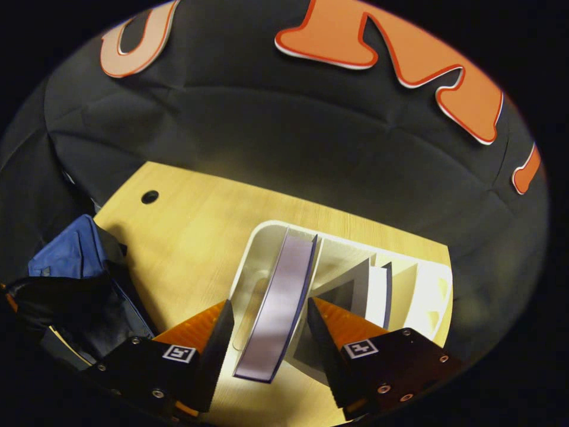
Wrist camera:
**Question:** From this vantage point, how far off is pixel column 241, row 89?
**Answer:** 8.8 in

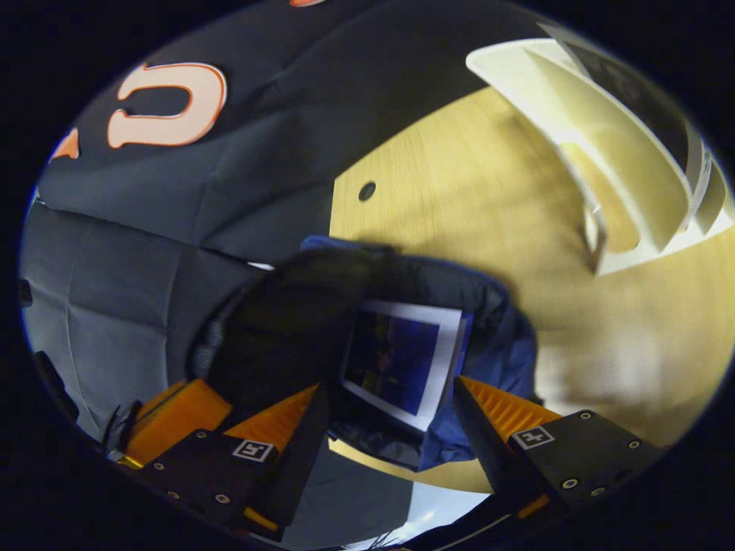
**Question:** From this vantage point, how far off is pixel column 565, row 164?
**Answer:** 8.5 in

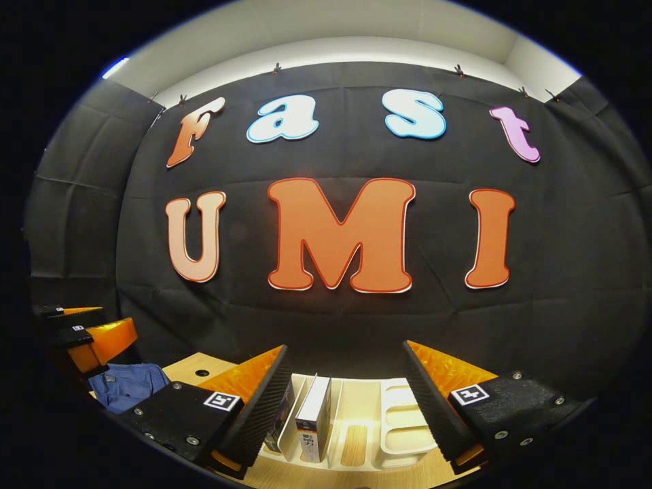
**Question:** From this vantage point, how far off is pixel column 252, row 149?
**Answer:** 20.9 in

